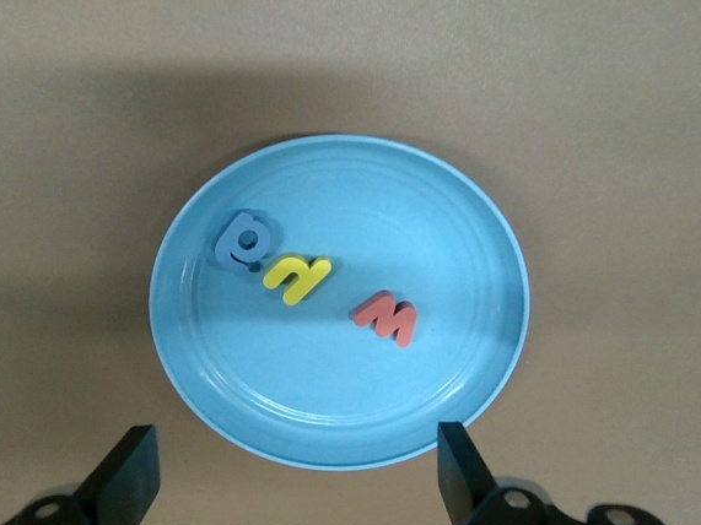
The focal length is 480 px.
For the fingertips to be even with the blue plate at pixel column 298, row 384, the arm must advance 11.7 centimeters.
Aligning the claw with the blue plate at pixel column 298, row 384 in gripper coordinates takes 0.7 centimeters left and 3.0 centimeters down.
